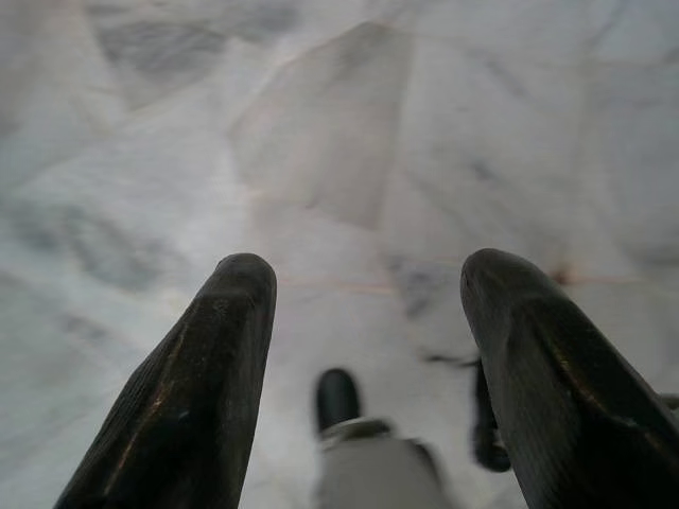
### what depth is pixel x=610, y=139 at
82.2 cm.

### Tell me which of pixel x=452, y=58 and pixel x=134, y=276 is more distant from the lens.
Pixel x=452, y=58.

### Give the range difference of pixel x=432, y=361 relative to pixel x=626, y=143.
-16.1 cm.

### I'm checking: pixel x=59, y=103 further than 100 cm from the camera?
No.

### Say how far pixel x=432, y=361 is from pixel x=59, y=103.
77.7 cm.

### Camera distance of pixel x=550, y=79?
81.8 cm.

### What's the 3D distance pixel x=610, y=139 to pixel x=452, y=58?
34.2 cm.

